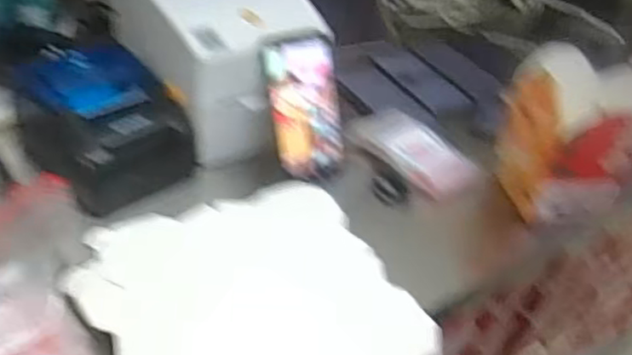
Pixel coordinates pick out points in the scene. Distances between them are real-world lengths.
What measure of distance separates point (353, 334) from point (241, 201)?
198 millimetres

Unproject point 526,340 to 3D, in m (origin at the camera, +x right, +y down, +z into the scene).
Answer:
(0.363, 0.281, 1.145)

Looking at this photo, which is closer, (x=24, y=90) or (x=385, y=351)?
(x=385, y=351)

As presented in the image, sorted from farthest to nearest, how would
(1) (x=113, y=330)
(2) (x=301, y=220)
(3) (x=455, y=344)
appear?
(3) (x=455, y=344) > (2) (x=301, y=220) > (1) (x=113, y=330)

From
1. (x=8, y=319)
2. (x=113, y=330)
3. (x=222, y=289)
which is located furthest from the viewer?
(x=222, y=289)

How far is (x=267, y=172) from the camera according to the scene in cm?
72.4

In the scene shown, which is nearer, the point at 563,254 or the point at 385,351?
the point at 385,351

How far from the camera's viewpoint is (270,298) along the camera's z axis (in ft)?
1.978

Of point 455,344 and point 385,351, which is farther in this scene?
point 455,344

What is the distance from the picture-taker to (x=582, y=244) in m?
1.055

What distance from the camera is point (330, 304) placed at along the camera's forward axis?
0.597m

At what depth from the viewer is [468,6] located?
1.182 meters

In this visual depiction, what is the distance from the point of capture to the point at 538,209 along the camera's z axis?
709mm

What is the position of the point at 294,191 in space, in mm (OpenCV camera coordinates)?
(-23, 15, 707)

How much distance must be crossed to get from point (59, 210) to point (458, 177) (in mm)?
429

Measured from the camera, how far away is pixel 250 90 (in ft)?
2.292

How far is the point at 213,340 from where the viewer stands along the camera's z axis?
56.1 centimetres

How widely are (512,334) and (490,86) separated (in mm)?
413

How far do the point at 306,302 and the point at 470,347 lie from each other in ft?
1.520

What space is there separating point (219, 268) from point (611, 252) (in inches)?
32.32

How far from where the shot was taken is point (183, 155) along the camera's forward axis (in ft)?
2.311

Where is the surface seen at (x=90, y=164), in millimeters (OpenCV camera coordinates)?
(-218, -12, 639)

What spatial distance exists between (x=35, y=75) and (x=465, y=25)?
0.710m
